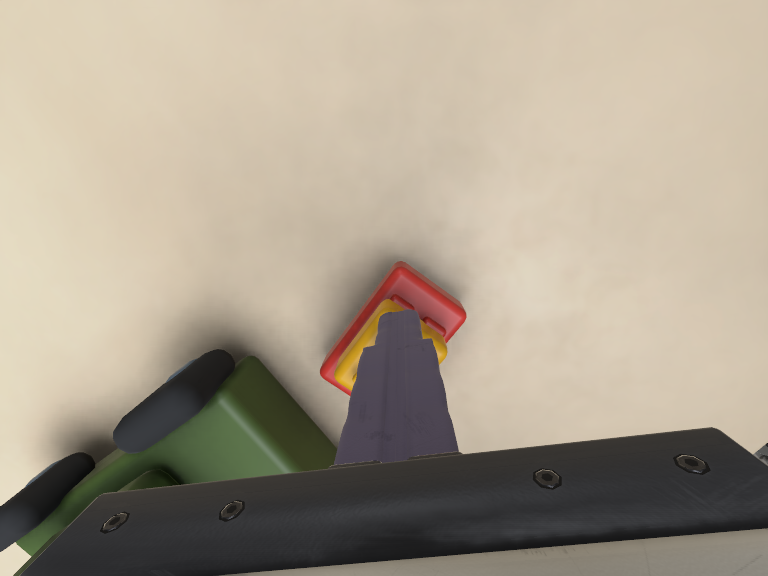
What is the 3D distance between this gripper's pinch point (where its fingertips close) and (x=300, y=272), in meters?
0.100

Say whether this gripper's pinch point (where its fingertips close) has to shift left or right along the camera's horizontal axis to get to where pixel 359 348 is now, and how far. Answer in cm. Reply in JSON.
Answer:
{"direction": "left", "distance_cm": 2.5}

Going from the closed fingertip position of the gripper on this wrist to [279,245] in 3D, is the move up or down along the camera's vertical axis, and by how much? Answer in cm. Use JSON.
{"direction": "up", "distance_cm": 5.5}

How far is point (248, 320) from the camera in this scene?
278 millimetres

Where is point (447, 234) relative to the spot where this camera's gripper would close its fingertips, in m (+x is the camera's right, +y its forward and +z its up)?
(0.035, 0.048, 0.062)

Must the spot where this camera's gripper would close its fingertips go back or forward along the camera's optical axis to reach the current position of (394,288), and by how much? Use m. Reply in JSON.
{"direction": "forward", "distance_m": 0.029}

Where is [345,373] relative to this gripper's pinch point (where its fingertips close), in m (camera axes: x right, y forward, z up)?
(-0.034, 0.015, -0.028)

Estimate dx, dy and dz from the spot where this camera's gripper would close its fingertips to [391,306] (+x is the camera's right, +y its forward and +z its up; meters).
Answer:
(-0.005, 0.012, 0.013)

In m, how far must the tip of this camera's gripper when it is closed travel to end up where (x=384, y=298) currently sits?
0.037

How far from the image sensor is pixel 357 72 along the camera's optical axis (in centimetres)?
23.0

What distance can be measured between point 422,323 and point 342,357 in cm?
5.6

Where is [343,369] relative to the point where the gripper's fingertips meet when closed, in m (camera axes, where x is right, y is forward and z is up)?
(-0.035, 0.015, -0.026)

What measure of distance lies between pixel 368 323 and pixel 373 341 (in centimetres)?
1.4

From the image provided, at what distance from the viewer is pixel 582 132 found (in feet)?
0.767

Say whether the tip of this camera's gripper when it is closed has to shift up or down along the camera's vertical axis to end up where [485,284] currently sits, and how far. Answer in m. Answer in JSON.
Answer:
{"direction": "up", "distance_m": 0.027}

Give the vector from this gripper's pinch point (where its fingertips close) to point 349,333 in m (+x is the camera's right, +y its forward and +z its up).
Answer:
(-0.033, 0.040, -0.007)

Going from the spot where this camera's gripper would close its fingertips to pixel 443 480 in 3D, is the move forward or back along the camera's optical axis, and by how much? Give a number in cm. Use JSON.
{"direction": "back", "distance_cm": 13.9}

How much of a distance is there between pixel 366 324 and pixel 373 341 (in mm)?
17

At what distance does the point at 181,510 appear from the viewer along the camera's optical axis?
0.071 m

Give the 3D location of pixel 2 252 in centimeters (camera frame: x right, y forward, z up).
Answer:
(-28.7, 27.2, 2.7)
